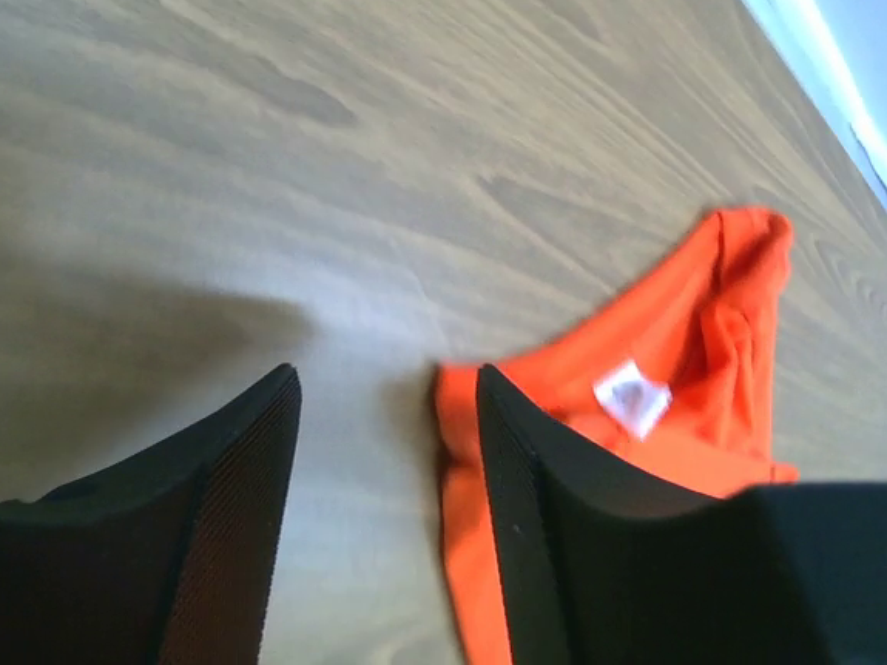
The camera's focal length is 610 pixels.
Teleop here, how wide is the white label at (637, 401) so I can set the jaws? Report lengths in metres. The breadth of the white label at (637, 401) is about 0.029m.
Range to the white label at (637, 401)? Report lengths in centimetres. Relative to the camera, the white label at (637, 401) sits at a depth of 25.2cm.
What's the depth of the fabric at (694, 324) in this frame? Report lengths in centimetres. The z-distance from the camera to the fabric at (694, 324) is 28.8cm.
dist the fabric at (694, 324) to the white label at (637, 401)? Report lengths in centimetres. The estimated distance from the white label at (637, 401) to the fabric at (694, 324) is 6.3cm.
